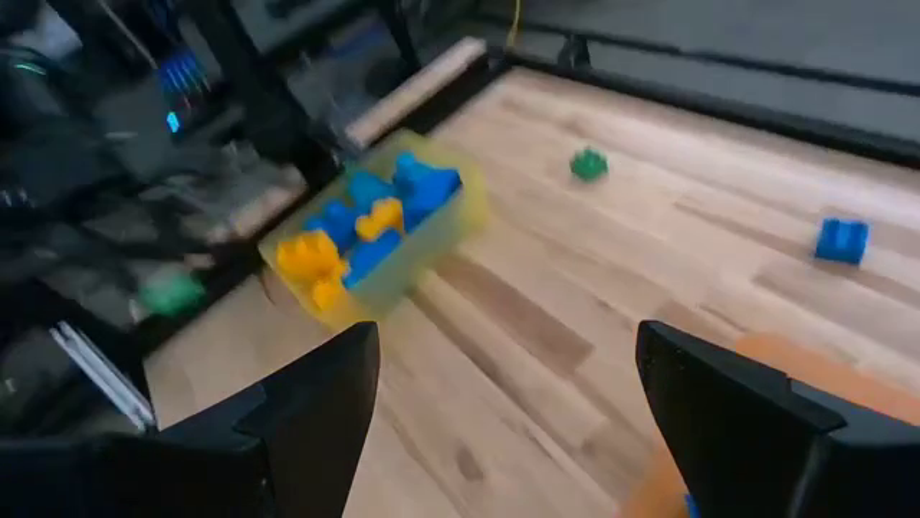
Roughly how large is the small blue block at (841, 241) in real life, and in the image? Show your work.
Actual size ≈ 3.6 cm
Endpoints: (839, 260), (845, 220)
Size in the image = √((845 − 839)² + (260 − 220)²) = 40 px
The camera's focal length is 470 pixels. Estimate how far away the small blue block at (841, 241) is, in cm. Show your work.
Depth = focal length × actual size / size in the image = 470 × 3.6 / 40 = 42.3 cm
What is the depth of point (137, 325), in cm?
66.9
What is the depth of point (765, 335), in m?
0.38
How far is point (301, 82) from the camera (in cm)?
343.7
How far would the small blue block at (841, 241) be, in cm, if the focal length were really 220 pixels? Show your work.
Depth = focal length × actual size / size in the image = 220 × 3.6 / 40 = 19.8 cm
